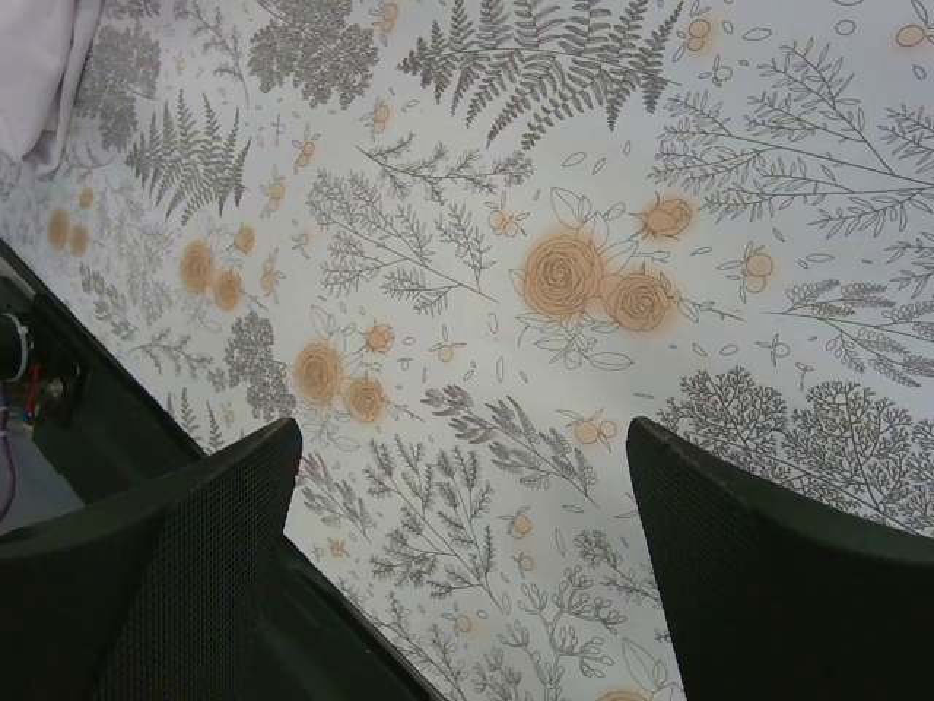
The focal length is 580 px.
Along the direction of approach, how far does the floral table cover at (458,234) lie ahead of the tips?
Approximately 17.2 cm
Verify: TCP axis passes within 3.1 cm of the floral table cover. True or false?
False
